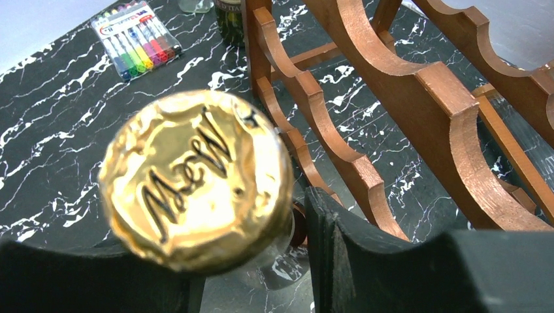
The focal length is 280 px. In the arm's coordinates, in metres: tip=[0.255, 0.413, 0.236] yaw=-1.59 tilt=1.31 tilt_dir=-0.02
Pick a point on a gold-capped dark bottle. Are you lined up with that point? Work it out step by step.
Gold-capped dark bottle: at (196, 180)
Spot straight below the gripper: (262, 192)
Error right in the image ≈ -0.013 m
Error up in the image ≈ -0.023 m, ignoring height (the point only appears above the landing spot because of the viewpoint)
Image right, in the arm's axes = (cos(yaw), sin(yaw)) = (cos(-1.59), sin(-1.59)) = (-0.019, -1.000)
Image up, in the arm's axes = (-sin(yaw), cos(yaw)) = (1.000, -0.019)
Move = error right × image right + error up × image up = -0.013 × (-0.019, -1.000) + (-0.023) × (1.000, -0.019) = (-0.023, 0.013) m
New position = tip + move = (0.255, 0.413) + (-0.023, 0.013) = (0.232, 0.426) m
Distance to move = √((-0.023)² + 0.013²) = 0.026 m
Lined up (within 0.02 m)? 0.026 ≥ 0.02, so no
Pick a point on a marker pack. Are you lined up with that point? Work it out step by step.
Marker pack: at (141, 45)
Spot straight below the gripper: (262, 192)
Error right in the image ≈ -0.202 m
Error up in the image ≈ 0.309 m
Image right, in the arm's axes = (cos(yaw), sin(yaw)) = (cos(-1.59), sin(-1.59)) = (-0.019, -1.000)
Image up, in the arm's axes = (-sin(yaw), cos(yaw)) = (1.000, -0.019)
Move = error right × image right + error up × image up = -0.202 × (-0.019, -1.000) + 0.309 × (1.000, -0.019) = (0.313, 0.196) m
New position = tip + move = (0.255, 0.413) + (0.313, 0.196) = (0.568, 0.609) m
Distance to move = √(0.313² + 0.196²) = 0.369 m
Lined up (within 0.02 m)? 0.369 ≥ 0.02, so no
